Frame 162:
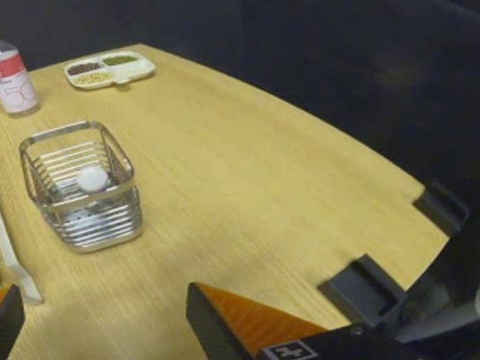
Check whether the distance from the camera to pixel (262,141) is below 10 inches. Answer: No
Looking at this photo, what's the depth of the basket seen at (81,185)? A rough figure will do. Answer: About 10 inches
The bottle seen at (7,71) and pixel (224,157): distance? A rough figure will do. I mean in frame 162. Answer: About 13 inches
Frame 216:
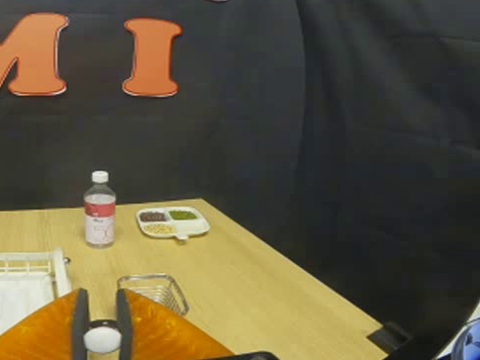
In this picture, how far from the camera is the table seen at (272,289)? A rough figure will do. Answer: About 22 inches
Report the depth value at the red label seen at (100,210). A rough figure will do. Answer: About 22 inches
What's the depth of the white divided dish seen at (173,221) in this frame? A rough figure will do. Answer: About 30 inches
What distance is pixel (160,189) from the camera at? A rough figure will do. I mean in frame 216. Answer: About 36 inches
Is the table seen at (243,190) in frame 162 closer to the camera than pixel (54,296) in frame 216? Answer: Yes
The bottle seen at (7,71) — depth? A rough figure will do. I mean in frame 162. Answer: About 13 inches
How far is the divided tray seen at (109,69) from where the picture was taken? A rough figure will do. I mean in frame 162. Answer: About 20 inches
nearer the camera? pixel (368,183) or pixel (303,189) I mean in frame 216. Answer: Pixel (368,183)
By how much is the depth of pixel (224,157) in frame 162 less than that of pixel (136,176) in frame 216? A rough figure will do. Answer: 20 inches
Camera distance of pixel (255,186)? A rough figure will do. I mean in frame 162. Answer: About 13 inches
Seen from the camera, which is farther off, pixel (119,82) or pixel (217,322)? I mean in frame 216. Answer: Pixel (119,82)
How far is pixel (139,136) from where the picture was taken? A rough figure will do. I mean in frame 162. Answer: About 15 inches
